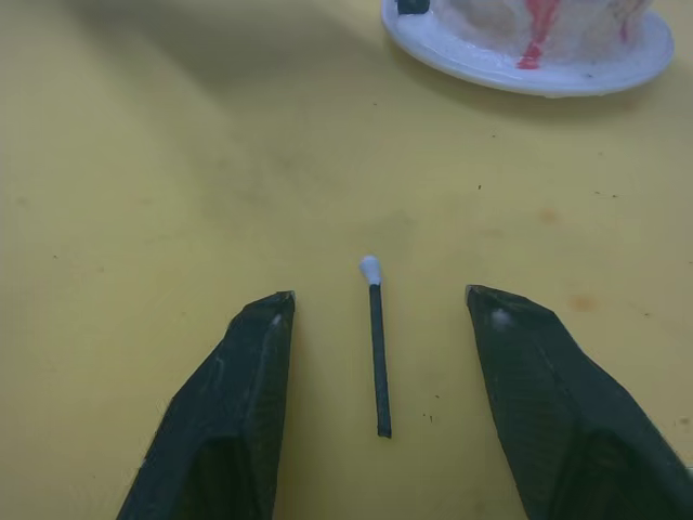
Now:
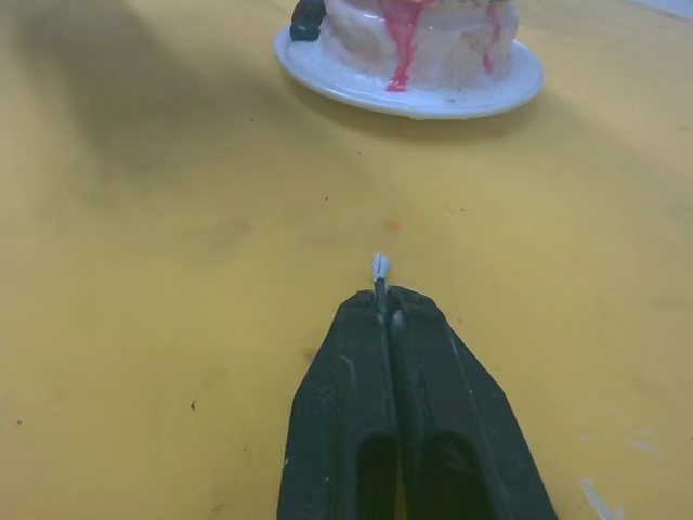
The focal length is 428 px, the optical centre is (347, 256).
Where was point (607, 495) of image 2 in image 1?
out of view
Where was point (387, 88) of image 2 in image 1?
[517, 65]
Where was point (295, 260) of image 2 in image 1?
[467, 256]
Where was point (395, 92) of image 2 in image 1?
[527, 69]
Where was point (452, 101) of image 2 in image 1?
[589, 76]
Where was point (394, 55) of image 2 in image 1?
[528, 30]
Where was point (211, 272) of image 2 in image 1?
[391, 272]
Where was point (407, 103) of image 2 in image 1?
[543, 81]
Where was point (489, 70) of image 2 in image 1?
[625, 40]
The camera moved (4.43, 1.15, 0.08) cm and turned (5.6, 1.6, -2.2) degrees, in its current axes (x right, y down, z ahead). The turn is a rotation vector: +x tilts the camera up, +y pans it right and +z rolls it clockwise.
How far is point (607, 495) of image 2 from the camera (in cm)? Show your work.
Same point in image 1: out of view, so can't triangulate
Depth by eye ≈ 8.3 cm
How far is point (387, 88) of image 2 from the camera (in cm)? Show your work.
Same point in image 1: (517, 65)
Lens distortion: small
Without the rotation = (517, 65) rotated by (-5.6, -1.6, 2.2) degrees = (503, 121)
Disparity in x = 503 - 387 = 116 px
Pixels from centre = 503 - 347 = 156 px
Depth = (focal length · move right - pixels from centre · move ahead) / disparity = (428 · 4.43 - 156 · 0.08) / 116 = (1896.04 - 12.48) / 116 = 1883.56 / 116 = 16.2 cm
